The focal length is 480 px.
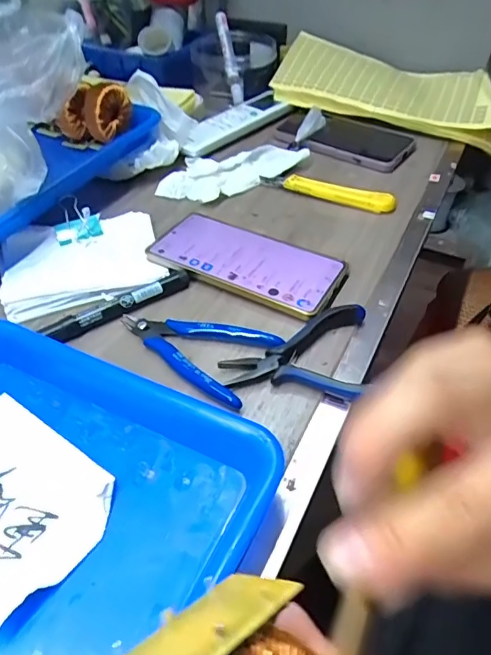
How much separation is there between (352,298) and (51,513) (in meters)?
0.29

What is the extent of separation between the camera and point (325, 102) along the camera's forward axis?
2.022 feet

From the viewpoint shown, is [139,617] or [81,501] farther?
[81,501]

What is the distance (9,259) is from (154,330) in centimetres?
15.6

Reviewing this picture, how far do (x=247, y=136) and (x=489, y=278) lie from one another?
401 millimetres

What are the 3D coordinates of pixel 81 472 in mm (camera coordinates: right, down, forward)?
(-99, 87, 293)

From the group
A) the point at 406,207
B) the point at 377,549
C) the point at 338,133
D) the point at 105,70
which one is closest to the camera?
the point at 377,549

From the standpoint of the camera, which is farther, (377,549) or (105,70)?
(105,70)

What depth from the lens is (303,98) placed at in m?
0.62

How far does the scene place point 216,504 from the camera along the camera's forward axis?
0.911 ft

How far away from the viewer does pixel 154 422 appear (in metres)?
0.31

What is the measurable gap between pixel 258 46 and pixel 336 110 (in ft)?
0.54

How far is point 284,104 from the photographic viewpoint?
628 mm

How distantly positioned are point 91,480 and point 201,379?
0.09 meters

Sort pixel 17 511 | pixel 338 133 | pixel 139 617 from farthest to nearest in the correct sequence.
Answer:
1. pixel 338 133
2. pixel 17 511
3. pixel 139 617

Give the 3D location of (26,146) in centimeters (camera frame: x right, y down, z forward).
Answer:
(-17.8, -14.7, 39.4)

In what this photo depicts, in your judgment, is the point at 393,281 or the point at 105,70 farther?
the point at 105,70

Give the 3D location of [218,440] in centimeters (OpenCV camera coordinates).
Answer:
(-1.7, 6.8, 29.3)

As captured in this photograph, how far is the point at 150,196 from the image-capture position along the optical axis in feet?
1.67

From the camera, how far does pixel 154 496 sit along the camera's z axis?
0.28 m

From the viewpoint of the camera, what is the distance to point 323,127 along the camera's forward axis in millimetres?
578

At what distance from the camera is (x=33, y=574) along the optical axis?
0.819 feet

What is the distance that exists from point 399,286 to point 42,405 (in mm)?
285
